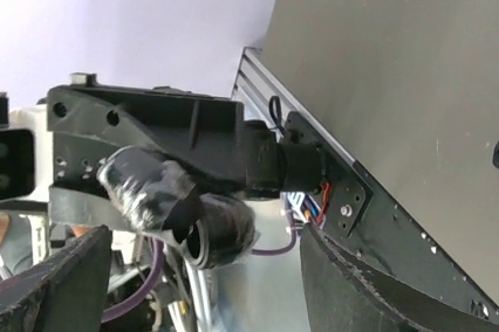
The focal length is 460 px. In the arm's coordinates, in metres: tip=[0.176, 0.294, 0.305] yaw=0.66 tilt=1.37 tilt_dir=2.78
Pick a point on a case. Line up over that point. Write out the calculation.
Case: at (195, 213)
Going straight down, the gripper lands at: (206, 237)
Error right in the image ≈ -0.002 m
Error up in the image ≈ 0.008 m
Image right, in the arm's axes = (cos(yaw), sin(yaw)) = (cos(0.66), sin(0.66)) = (0.790, 0.613)
Image up, in the arm's axes = (-sin(yaw), cos(yaw)) = (-0.613, 0.790)
Move = error right × image right + error up × image up = -0.002 × (0.790, 0.613) + 0.008 × (-0.613, 0.790) = (-0.006, 0.005) m
New position = tip + move = (0.176, 0.294) + (-0.006, 0.005) = (0.170, 0.299) m
Distance to move = √((-0.006)² + 0.005²) = 0.008 m
Lined up before the move (within 0.02 m)? 0.008 < 0.02, so yes
